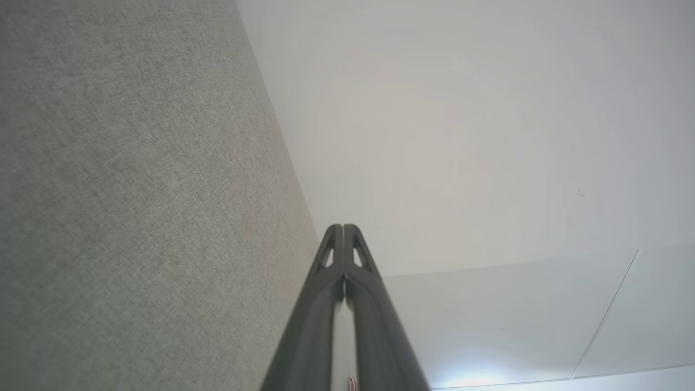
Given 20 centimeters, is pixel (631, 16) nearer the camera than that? No
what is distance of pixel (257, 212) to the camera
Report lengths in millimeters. Roughly 275 millimeters.
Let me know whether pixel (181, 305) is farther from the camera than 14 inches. No
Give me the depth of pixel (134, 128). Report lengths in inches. It's 6.0 inches away.
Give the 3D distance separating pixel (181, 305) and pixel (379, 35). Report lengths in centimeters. roughly 46.1 centimeters
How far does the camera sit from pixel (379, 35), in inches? 16.9 inches from the camera.
